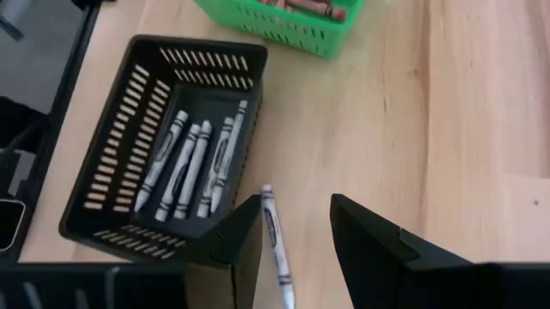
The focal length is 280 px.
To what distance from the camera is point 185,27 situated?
0.905 ft

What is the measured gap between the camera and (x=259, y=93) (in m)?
0.213

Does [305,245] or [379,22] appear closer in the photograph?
[305,245]

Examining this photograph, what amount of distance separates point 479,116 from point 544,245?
0.296 feet

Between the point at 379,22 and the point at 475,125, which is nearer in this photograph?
the point at 475,125

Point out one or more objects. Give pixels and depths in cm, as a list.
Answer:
- black tray (102, 202): 20.7 cm
- grey-white crayon (275, 238): 20.2 cm

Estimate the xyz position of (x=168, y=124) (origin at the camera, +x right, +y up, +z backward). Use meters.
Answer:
(-0.092, 0.029, -0.243)

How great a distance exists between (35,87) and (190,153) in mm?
202

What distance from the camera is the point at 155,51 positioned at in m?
0.218

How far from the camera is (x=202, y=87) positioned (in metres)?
0.246

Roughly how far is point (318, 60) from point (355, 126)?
0.067 metres

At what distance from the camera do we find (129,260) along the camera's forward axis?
0.170 m

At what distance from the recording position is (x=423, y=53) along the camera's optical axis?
0.218 meters

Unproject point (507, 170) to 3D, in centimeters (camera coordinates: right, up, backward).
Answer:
(15.9, -0.9, -18.6)

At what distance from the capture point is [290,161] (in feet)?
0.716

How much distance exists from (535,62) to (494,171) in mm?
88

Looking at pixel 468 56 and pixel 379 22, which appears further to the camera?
pixel 379 22

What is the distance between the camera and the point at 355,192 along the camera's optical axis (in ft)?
0.664
